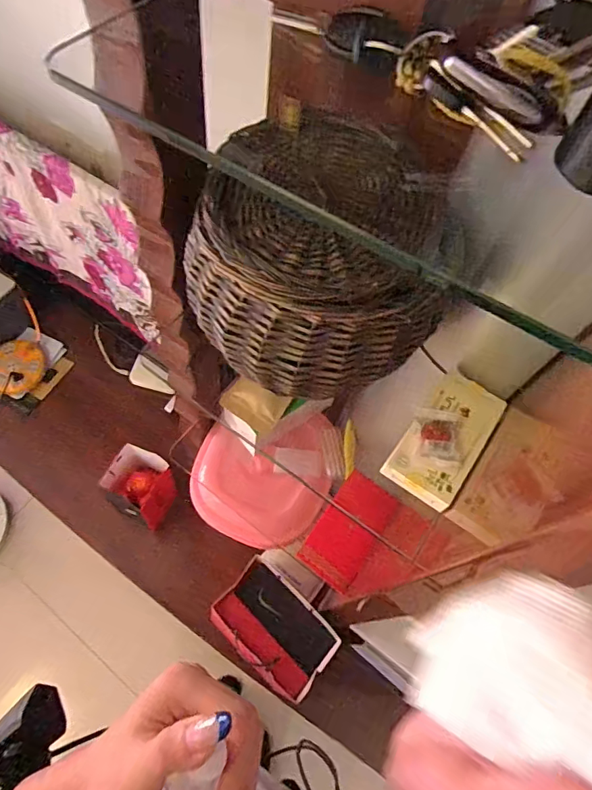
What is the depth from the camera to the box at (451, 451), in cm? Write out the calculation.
Opposite edges: (479, 384), (409, 494)
Actual size across the view: about 13.6 cm
Size in the image = sqrt((479 - 409)^2 + (494 - 384)^2) = 130 px
Focal length: about 470 px
Depth = focal length * actual size / size in the image = 470 * 13.6 / 130 = 49.2 cm
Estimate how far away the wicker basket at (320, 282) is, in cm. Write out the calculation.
Opposite edges: (320, 109), (320, 398)
Actual size across the view: about 27.9 cm
Size in the image = 398 - 109 = 289 px
Depth = focal length * actual size / size in the image = 470 * 27.9 / 289 = 45.4 cm
